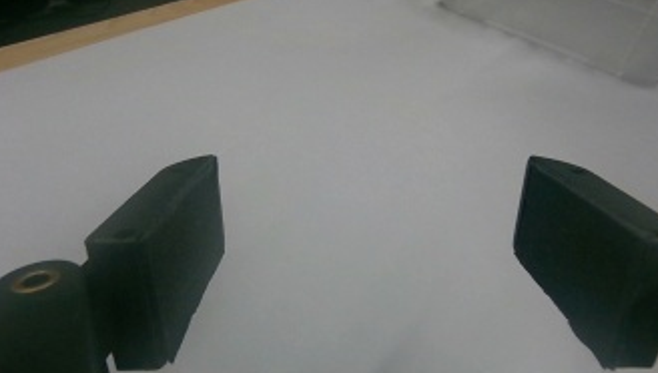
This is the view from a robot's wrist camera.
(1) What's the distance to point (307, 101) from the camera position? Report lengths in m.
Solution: It's about 0.290 metres away.
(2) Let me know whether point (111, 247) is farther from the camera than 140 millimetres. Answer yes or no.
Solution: No.
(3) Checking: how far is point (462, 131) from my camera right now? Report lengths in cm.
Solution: 27.7 centimetres from the camera.
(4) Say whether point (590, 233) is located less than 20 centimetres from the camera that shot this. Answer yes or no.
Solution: Yes.
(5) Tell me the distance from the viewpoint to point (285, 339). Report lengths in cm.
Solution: Roughly 16.7 centimetres.
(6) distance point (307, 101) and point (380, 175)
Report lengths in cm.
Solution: I get 8.1 centimetres.
